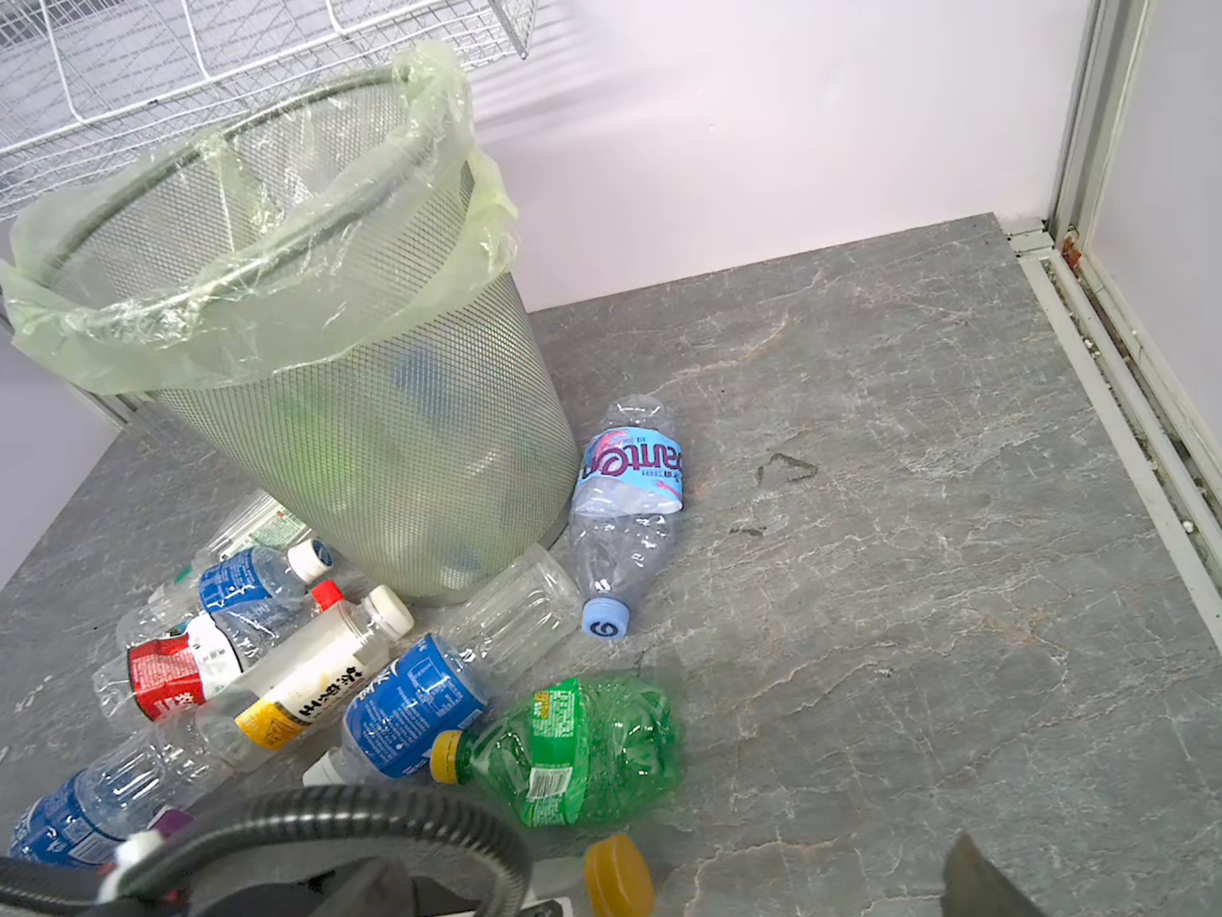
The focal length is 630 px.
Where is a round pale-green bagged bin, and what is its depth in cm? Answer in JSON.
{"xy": [281, 283], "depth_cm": 29.0}
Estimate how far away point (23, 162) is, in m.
0.494
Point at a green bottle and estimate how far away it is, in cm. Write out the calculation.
Position in the image: (581, 756)
Edges: (431, 758), (676, 747)
Span in pixels = √((676 − 431)² + (758 − 747)²) = 245 px
True span ≈ 15.3 cm
Depth = focal length × true span ÷ span in pixels = 630 × 15.3 ÷ 245 = 39.3 cm
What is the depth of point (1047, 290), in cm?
56.7
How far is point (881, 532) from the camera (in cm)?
46.2
